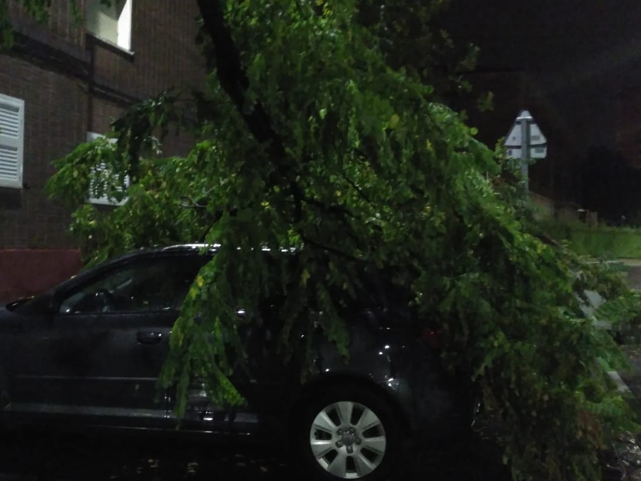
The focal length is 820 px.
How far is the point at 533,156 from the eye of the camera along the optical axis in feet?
34.8

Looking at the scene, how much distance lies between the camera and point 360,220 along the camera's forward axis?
5.41 meters

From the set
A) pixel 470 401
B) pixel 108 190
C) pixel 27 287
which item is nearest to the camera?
pixel 470 401

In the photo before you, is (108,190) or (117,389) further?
(108,190)

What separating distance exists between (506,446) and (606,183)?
213 feet

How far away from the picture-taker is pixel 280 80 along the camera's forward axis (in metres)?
4.61

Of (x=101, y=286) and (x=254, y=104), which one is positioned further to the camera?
(x=101, y=286)

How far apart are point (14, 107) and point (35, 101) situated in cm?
58

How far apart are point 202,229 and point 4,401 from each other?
6.99ft

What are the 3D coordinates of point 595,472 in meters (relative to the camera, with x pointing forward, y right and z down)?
(5.21, 1.69, 1.43)

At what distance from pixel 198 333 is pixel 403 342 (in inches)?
57.2

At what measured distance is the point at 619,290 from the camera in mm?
6252

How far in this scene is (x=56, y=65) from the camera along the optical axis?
526 inches

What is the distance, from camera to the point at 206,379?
4.68 m

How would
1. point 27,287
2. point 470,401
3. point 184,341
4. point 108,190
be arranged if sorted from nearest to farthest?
point 184,341
point 470,401
point 108,190
point 27,287

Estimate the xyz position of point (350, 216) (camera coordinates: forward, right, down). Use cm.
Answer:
(538, 19, -15)

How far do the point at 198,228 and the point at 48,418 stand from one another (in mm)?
2049

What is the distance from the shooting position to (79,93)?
14.1m

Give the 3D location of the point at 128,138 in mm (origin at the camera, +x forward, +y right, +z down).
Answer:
(5438, -1287, -683)

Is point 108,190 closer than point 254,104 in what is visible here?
No

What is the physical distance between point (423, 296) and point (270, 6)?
2.04 meters

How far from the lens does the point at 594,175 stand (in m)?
66.6

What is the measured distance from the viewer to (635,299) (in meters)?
6.13
